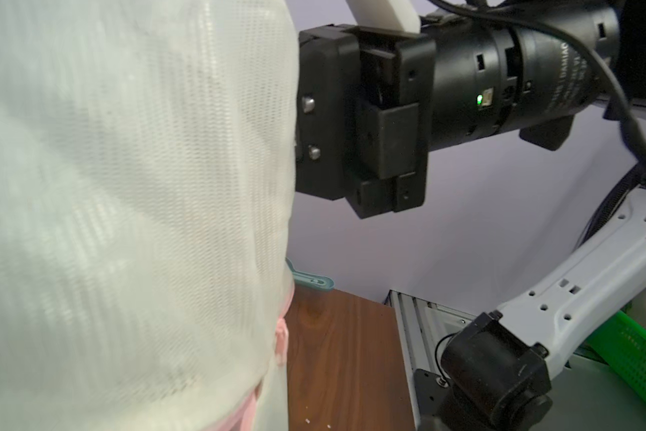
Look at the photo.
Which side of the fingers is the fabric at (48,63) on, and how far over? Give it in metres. 0.039 metres to the left
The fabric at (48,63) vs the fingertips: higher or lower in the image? higher
